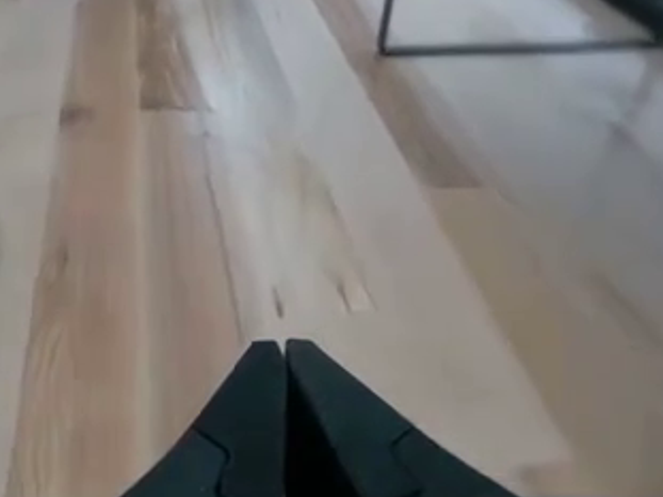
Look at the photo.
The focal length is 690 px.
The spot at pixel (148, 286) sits 26 cm from the camera.
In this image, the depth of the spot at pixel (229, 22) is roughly 48 cm.
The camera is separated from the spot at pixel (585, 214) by 34 cm.
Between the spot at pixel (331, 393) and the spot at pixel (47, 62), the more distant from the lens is the spot at pixel (47, 62).
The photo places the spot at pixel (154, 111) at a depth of 37 cm.
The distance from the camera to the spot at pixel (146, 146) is 34 cm.
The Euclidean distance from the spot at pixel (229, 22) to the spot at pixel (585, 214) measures 27 cm.
